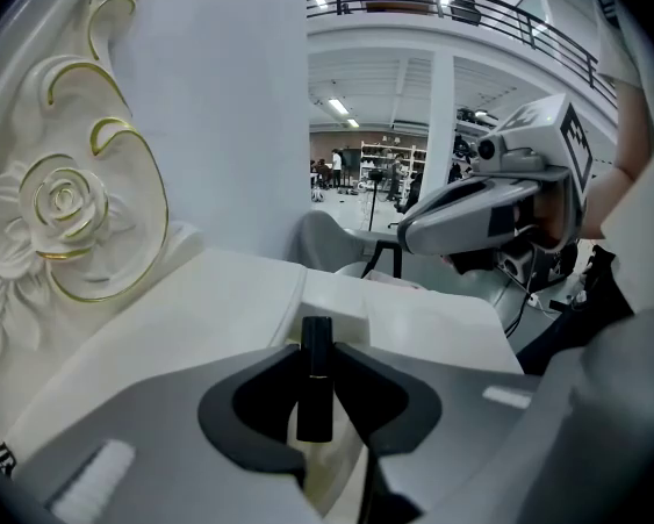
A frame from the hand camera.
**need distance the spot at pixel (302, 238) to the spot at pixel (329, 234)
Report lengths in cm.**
14.8 centimeters

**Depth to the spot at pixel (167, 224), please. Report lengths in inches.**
4.9 inches

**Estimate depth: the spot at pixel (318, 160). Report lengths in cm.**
388.8 centimeters

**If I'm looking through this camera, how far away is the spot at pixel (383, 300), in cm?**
25.8 centimeters

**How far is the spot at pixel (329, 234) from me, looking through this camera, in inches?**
23.1 inches

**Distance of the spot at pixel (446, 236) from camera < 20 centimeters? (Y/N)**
Y

